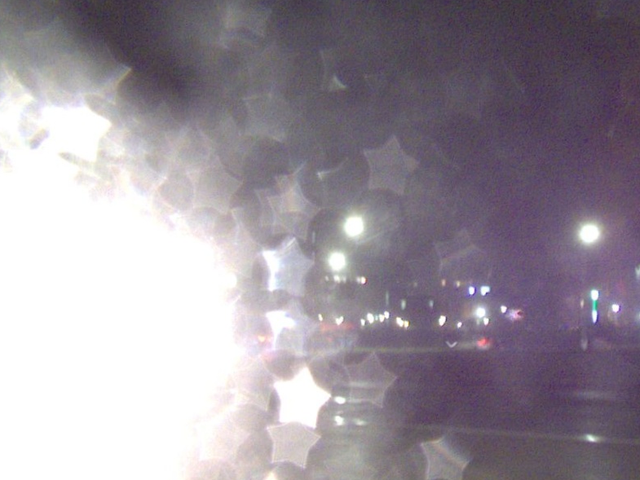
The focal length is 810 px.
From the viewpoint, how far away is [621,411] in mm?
12951

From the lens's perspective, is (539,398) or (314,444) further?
(539,398)

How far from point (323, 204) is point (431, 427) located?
53.9 ft

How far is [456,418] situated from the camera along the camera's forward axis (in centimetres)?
1263

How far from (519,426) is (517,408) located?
2.78 metres

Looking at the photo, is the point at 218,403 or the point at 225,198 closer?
the point at 218,403

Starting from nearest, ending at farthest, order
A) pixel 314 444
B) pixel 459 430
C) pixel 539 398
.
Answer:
pixel 314 444, pixel 459 430, pixel 539 398

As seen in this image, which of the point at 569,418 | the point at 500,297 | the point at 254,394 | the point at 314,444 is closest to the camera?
the point at 314,444

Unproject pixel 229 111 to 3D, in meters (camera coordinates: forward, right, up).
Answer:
(2.50, -0.27, 0.37)

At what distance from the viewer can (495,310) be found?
78051 mm

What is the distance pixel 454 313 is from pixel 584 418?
67.6 meters

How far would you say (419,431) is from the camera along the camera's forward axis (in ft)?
36.3

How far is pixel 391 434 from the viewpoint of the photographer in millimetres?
10853

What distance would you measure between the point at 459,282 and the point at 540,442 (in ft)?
231

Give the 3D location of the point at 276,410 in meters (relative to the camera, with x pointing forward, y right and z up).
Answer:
(14.29, -0.77, -2.95)

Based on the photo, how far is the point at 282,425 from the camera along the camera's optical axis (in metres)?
12.1

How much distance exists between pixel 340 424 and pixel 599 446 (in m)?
4.26

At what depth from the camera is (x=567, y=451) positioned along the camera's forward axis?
8.93 m

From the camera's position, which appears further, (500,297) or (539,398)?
(500,297)

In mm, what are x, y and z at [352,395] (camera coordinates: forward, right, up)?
(17779, 739, -3359)

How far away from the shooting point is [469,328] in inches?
3074

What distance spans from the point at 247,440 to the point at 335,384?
11.4 m

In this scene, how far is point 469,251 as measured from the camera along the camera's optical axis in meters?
78.8
